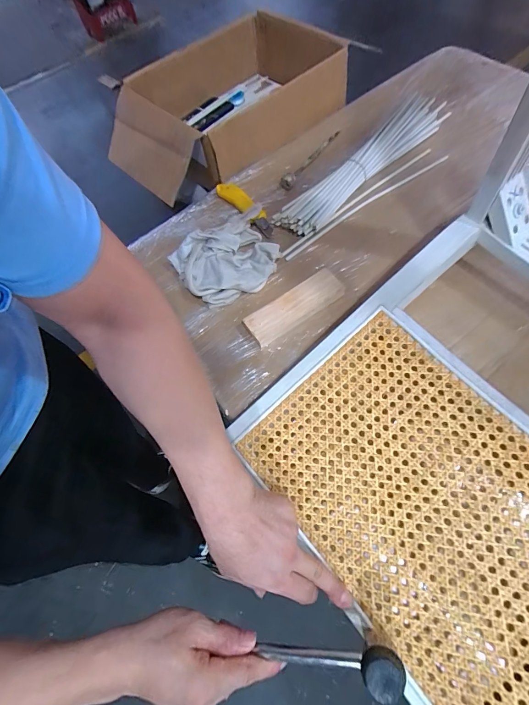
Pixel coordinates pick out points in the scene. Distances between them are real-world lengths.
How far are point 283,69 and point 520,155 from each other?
783 millimetres

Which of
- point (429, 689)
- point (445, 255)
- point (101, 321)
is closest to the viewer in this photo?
point (101, 321)

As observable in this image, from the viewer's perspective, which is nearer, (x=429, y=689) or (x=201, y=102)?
(x=429, y=689)

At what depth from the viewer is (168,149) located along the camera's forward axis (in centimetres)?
68.1

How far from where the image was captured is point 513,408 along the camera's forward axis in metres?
0.397

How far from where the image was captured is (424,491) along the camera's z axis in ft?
1.278

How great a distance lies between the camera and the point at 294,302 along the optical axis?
53.7 cm

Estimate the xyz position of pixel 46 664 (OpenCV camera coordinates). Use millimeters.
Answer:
(-195, 280, 301)

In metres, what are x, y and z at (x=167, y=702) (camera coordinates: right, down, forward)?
(-0.089, 0.318, 0.305)

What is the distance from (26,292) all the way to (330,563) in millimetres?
414

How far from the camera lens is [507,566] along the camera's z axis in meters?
0.348

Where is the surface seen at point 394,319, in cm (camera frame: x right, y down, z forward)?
(17.6, -4.4, 45.5)

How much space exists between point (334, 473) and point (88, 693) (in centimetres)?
31.4

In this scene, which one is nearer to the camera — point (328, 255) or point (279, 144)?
point (328, 255)

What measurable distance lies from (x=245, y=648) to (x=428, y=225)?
65.9cm

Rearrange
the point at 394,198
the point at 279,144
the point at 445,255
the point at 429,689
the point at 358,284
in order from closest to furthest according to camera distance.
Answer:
1. the point at 429,689
2. the point at 445,255
3. the point at 358,284
4. the point at 394,198
5. the point at 279,144

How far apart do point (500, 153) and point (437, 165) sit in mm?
284

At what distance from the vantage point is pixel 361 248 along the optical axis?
60.0cm

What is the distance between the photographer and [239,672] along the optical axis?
0.320 metres

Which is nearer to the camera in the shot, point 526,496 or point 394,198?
point 526,496

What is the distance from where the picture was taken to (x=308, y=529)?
1.349ft

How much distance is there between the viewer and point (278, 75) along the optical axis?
940 mm

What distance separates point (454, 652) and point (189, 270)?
0.602m
